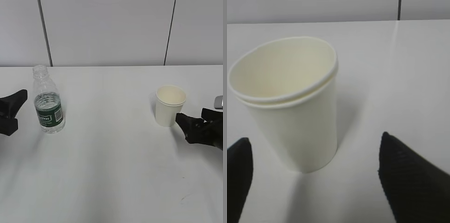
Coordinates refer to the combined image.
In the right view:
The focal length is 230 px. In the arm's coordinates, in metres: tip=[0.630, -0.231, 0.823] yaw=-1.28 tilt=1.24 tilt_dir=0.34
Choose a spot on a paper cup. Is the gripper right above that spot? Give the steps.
Paper cup: at (289, 104)
Where the gripper would land: (326, 202)
Offset right in the image ≈ -0.012 m
Offset up in the image ≈ 0.022 m
Image right, in the arm's axes = (cos(yaw), sin(yaw)) = (cos(-1.28), sin(-1.28)) = (0.287, -0.958)
Image up, in the arm's axes = (-sin(yaw), cos(yaw)) = (0.958, 0.287)
Move = offset right * image right + offset up * image up = -0.012 * (0.287, -0.958) + 0.022 * (0.958, 0.287) = (0.018, 0.018) m
New position = tip + move = (0.630, -0.231) + (0.018, 0.018) = (0.648, -0.213) m
Length of the move = sqrt(0.018^2 + 0.018^2) = 0.025 m
Lined up (within 0.02 m)? 0.025 >= 0.02, so no
